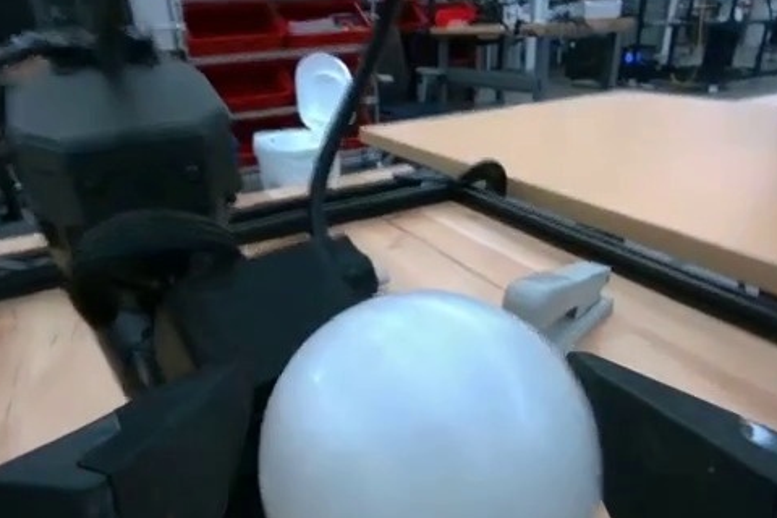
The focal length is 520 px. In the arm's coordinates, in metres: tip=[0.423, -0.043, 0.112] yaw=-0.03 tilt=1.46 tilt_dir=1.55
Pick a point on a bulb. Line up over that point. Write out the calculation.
Bulb: pixel (431, 437)
Spot straight below the gripper: (408, 362)
Gap right in the picture ~ 0.002 m
Gap up in the picture ~ -0.027 m
Picture right, in the arm's axes = (cos(yaw), sin(yaw)) = (cos(-0.03), sin(-0.03)) = (1.000, -0.030)
Picture up, in the arm's axes = (-sin(yaw), cos(yaw)) = (0.030, 1.000)
Move = gap right * picture right + gap up * picture up = 0.002 * (1.000, -0.030) + (-0.027) * (0.030, 1.000) = (0.001, -0.027) m
New position = tip + move = (0.423, -0.043) + (0.001, -0.027) = (0.424, -0.070) m
Distance to move = sqrt(0.001**2 + (-0.027)**2) = 0.027 m
Lined up before moving (within 0.02 m)? 0.027 >= 0.02, so no
